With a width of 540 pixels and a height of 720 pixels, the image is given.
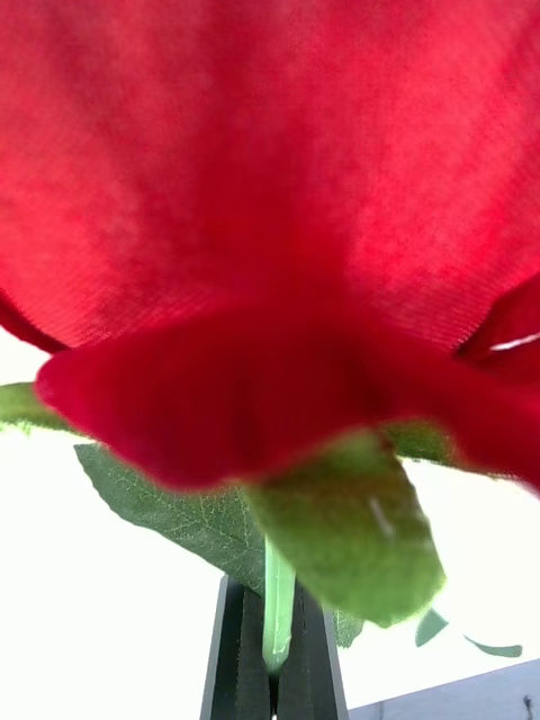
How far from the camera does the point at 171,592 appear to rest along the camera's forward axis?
33.1cm

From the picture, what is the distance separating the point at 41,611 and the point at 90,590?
43 millimetres

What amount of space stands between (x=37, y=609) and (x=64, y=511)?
0.088 metres

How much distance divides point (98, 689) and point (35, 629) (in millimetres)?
73

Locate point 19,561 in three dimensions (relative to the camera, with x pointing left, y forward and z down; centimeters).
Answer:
(17.9, 32.1, 14.7)

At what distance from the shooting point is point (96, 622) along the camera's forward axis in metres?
0.336

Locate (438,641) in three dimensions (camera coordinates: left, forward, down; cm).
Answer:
(-13.9, 35.0, 22.5)

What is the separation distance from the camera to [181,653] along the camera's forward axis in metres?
0.345

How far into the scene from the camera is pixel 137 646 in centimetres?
34.2

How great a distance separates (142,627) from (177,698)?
7.5 centimetres

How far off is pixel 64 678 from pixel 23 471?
0.180m

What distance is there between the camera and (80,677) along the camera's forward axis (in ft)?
1.139

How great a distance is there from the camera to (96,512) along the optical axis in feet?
1.030

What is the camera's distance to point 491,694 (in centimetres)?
36.3

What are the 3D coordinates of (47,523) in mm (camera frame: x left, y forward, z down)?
(155, 315, 116)

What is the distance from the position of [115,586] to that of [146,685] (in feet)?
0.315

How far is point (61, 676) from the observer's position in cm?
34.6

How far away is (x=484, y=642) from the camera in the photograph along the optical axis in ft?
1.153
